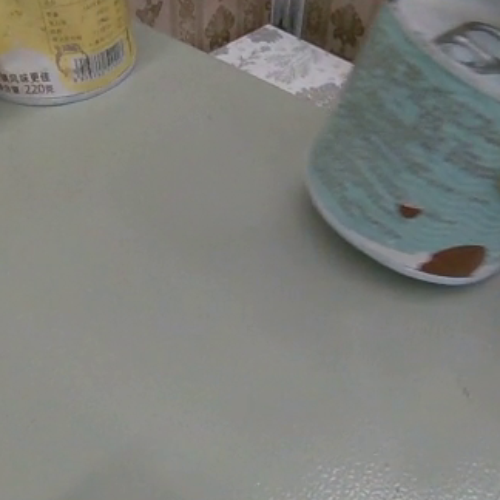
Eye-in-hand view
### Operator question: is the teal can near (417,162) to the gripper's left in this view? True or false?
false

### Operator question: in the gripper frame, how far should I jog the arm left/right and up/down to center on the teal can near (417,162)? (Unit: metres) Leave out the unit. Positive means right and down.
(0.051, -0.022)

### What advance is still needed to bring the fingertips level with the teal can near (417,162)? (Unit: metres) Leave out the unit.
0.080

